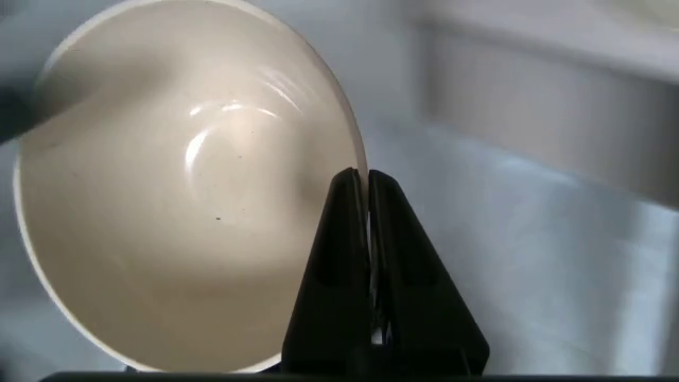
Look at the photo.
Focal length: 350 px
how far away is the spot at [563, 335] from the camera in this shot
I need it in cm. Leave out the unit. Answer: 57.2
Along the viewing direction, how far away is the spot at [530, 144]? I need it in cm. Leave out the unit. Answer: 50.5
How do the spot at [636, 348] and the spot at [67, 17] compare, which is closer to the camera? Answer: spot at [67, 17]
I'm trying to tell which is farther from the camera, the spot at [455, 272] or the spot at [567, 103]. Answer: spot at [455, 272]
Say the depth of the spot at [558, 277]. I need it in cm. Leave out the unit. Answer: 58.5
